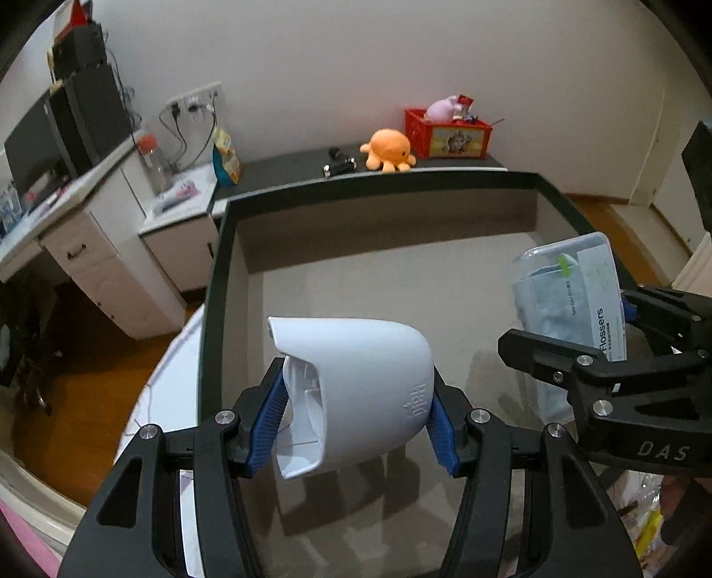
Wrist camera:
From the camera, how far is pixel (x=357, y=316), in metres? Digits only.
0.177
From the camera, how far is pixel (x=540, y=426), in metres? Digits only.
0.122
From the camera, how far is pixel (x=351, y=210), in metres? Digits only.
0.198
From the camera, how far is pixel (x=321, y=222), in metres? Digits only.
0.199
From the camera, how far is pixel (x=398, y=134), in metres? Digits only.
0.824
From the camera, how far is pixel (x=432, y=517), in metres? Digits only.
0.100
